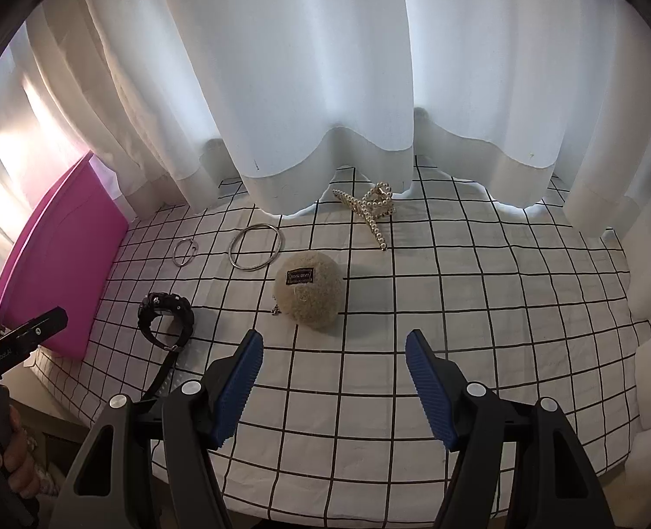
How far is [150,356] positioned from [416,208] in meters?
0.382

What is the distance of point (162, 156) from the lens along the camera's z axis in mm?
311

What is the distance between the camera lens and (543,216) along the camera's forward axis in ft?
0.889

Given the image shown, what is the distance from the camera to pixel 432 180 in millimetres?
341

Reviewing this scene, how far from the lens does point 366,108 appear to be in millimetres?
261

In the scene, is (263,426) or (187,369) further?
(187,369)

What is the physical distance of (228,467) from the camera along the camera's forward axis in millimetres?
182

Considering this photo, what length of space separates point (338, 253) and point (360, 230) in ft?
0.134

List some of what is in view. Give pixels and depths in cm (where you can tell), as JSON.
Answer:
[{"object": "small silver ring bangle", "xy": [184, 252]}, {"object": "larger silver bangle", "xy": [255, 247]}, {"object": "black watch", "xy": [166, 318]}, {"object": "pearl hair clip", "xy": [370, 207], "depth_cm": 29.7}, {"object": "round table", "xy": [377, 433], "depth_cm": 18.6}, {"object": "fluffy beige keychain ball", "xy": [309, 292], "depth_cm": 23.1}]

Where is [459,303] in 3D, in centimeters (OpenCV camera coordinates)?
(13.0, 3.8, 23.5)

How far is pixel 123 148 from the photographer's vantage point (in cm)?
32.3

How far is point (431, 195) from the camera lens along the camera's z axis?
0.324 meters

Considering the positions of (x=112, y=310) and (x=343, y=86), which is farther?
(x=112, y=310)

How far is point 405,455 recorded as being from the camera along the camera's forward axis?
0.170m

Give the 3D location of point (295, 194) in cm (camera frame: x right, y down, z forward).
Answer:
(-3.8, -8.7, 32.2)

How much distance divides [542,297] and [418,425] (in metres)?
0.187

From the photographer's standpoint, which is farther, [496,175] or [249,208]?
[249,208]

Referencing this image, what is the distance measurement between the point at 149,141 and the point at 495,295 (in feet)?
1.585
